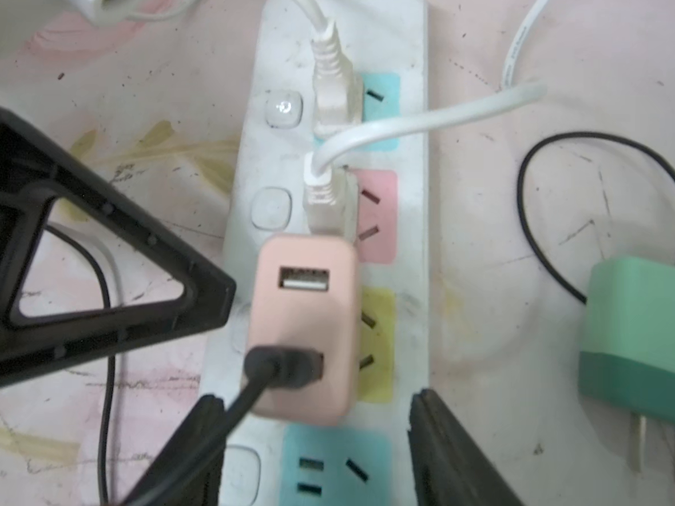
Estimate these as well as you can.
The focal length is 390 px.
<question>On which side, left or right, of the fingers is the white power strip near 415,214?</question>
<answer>right</answer>
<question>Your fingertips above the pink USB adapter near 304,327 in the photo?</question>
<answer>no</answer>
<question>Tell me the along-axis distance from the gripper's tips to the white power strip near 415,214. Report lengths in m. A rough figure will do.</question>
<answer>0.06 m</answer>
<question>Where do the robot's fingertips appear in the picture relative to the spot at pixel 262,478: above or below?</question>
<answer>above</answer>
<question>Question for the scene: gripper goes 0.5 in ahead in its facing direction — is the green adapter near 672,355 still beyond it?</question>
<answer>yes</answer>
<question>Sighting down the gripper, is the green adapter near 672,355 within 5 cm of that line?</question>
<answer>no</answer>
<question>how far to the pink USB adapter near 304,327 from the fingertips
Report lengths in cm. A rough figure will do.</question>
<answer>2 cm</answer>
